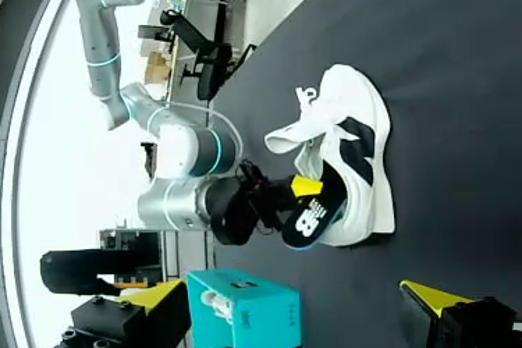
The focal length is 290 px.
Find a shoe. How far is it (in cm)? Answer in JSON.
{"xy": [341, 130], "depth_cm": 40.5}
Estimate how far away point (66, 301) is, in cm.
234.3
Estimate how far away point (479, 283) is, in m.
0.283
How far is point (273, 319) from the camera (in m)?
0.547
